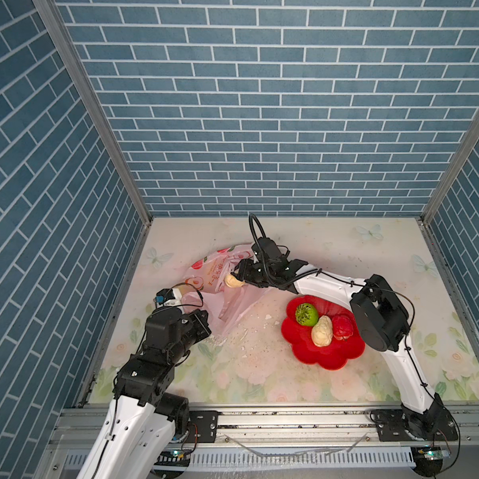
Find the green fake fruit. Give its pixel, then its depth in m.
(307, 315), 0.878 m
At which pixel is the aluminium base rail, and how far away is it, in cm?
(295, 444), 73.3 cm
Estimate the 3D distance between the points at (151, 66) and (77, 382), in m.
0.915
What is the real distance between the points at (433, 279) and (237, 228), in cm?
76.9
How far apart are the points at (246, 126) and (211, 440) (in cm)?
90.5
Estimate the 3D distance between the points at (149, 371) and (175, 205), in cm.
82.2
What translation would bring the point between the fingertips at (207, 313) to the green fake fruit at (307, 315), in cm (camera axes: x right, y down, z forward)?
27.5, 2.8, 9.9
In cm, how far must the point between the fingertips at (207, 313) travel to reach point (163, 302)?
14.5
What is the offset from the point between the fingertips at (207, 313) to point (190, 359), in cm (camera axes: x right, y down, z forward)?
-7.0, 15.6, 8.9
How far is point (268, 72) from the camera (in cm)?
83.3
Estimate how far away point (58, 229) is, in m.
0.753
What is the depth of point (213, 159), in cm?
105.7
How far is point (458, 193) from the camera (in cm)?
107.5
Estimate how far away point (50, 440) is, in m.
0.735
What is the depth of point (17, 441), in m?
0.637
